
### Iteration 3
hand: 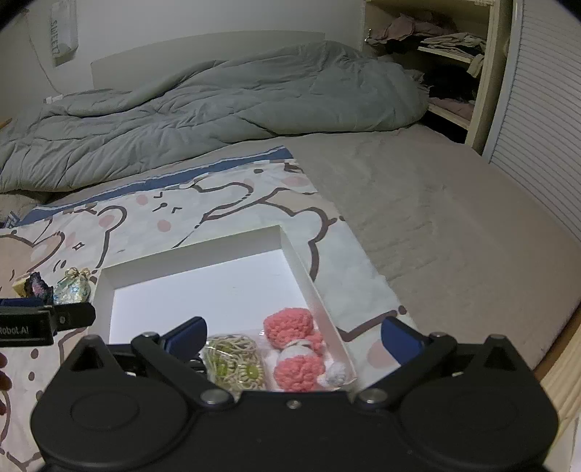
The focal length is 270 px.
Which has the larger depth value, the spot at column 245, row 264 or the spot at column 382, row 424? the spot at column 245, row 264
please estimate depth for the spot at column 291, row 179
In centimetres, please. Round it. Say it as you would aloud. sixty-one centimetres
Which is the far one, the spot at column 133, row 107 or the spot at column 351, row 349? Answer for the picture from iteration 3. the spot at column 133, row 107
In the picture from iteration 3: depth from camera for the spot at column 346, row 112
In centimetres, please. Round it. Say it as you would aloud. eighty-six centimetres

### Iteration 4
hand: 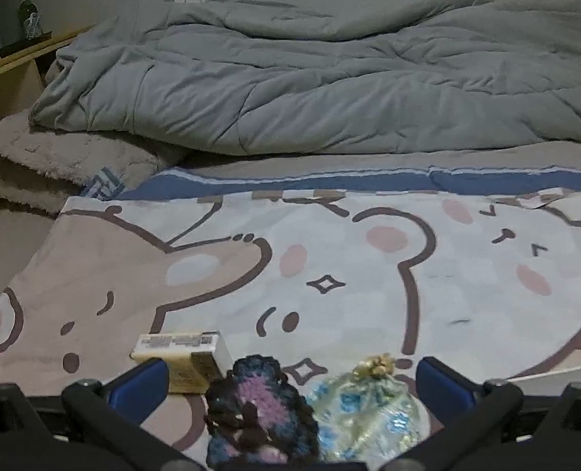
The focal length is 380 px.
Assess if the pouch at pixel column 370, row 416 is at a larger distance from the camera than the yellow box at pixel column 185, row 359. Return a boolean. false

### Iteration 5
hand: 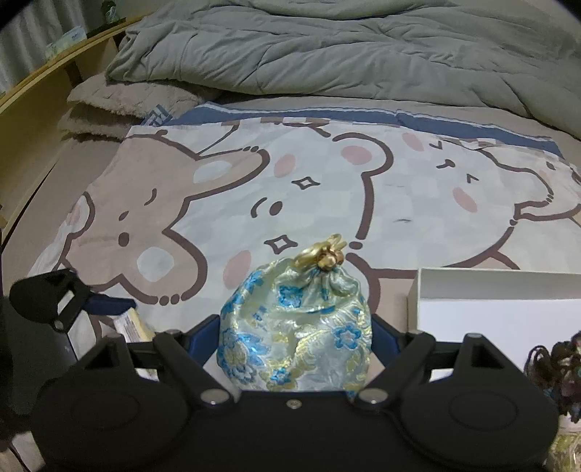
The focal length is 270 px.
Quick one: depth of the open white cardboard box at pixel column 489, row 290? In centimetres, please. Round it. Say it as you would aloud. twenty-two centimetres
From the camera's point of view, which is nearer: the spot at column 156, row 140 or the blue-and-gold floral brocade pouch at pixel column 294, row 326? the blue-and-gold floral brocade pouch at pixel column 294, row 326
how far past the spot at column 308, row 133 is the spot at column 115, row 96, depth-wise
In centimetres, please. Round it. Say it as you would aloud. seven centimetres
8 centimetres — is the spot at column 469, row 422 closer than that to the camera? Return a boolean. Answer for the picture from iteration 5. true
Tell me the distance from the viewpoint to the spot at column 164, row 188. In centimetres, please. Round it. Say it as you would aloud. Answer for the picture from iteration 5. thirty-nine centimetres
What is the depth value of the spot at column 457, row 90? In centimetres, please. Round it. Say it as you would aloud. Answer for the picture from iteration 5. forty-seven centimetres
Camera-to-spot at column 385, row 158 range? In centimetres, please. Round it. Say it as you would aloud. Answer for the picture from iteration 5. thirty-six centimetres
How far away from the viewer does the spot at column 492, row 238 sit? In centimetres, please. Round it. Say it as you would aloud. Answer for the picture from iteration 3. fifty centimetres
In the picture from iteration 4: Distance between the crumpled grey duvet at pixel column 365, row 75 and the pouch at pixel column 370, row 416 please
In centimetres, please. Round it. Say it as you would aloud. sixty-two centimetres
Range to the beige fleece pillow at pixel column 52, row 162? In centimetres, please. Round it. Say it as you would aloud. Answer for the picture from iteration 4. fifty-eight centimetres
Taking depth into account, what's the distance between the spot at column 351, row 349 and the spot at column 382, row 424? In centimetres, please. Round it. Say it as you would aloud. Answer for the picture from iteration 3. twenty-nine centimetres
